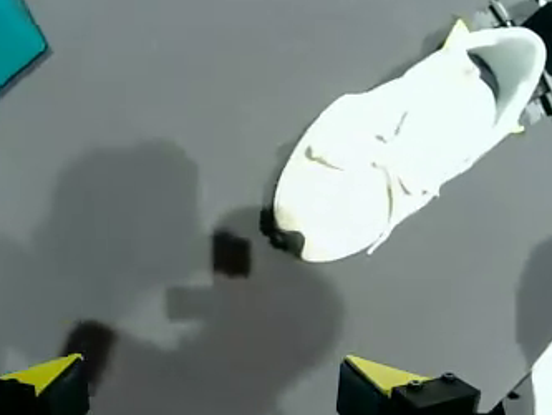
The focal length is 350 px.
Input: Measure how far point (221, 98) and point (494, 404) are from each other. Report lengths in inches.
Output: roughly 18.5 in
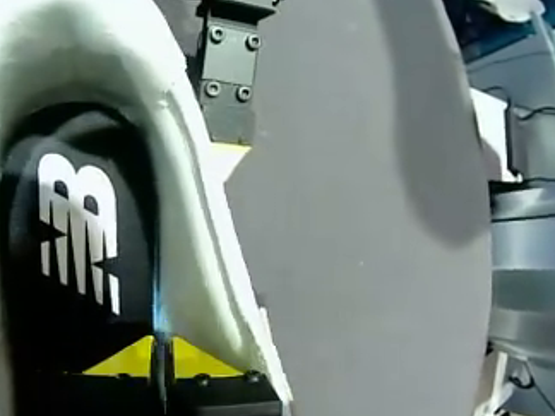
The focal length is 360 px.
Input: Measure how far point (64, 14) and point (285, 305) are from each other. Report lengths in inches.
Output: roughly 6.9 in
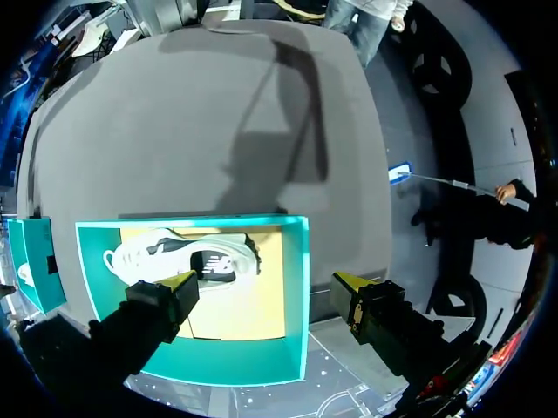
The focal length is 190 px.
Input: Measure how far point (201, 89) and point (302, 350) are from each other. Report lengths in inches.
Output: roughly 21.5 in
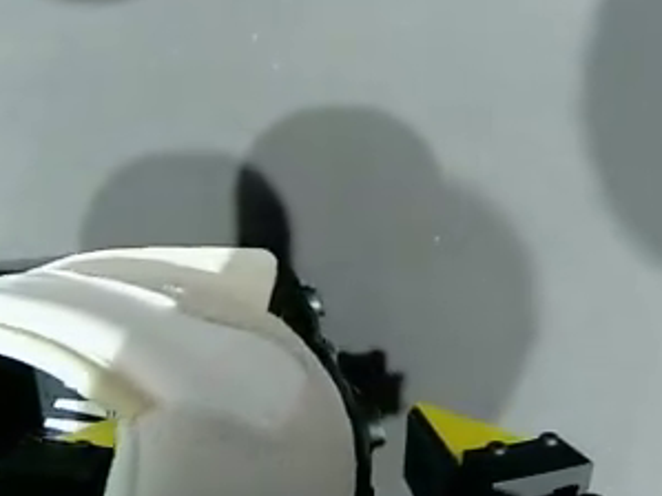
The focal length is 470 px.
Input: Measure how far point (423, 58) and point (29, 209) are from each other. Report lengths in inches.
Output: roughly 6.0 in
